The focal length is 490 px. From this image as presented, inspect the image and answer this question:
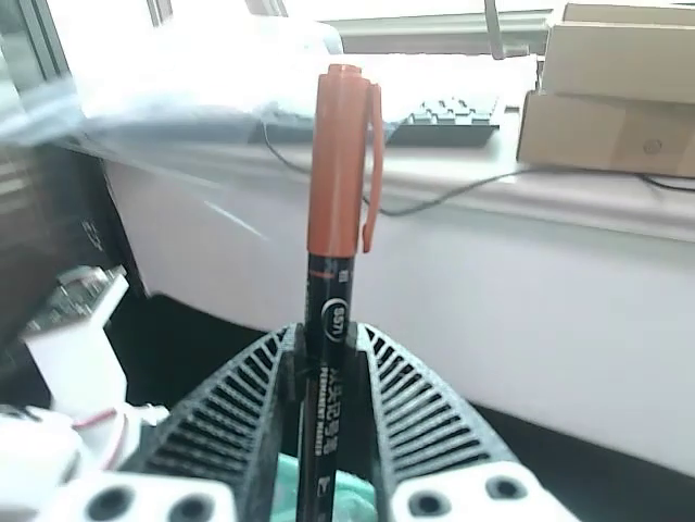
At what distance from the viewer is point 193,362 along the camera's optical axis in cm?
64.3

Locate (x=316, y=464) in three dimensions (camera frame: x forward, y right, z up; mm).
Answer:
(137, -12, -57)

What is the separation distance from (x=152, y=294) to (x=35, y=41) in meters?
0.376

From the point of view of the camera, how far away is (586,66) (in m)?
0.336

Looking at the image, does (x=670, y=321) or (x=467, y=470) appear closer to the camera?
(x=467, y=470)

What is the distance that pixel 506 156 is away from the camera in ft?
1.331

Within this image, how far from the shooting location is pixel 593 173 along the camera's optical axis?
15.16 inches

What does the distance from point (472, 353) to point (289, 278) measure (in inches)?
8.92

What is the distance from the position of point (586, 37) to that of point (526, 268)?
0.607 feet

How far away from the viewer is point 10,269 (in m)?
0.615

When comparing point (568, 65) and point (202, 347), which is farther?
point (202, 347)

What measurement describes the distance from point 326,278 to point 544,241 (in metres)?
0.328

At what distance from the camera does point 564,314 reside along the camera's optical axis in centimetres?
43.6

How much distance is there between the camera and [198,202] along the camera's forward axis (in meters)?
0.593

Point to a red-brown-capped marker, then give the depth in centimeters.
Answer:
(337, 218), 12.4 centimeters

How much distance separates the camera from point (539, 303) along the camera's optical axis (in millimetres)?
441

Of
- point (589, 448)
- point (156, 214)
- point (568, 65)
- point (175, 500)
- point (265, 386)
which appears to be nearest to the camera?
point (175, 500)

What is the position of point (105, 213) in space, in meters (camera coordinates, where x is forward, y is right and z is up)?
(0.698, -0.361, 0.068)
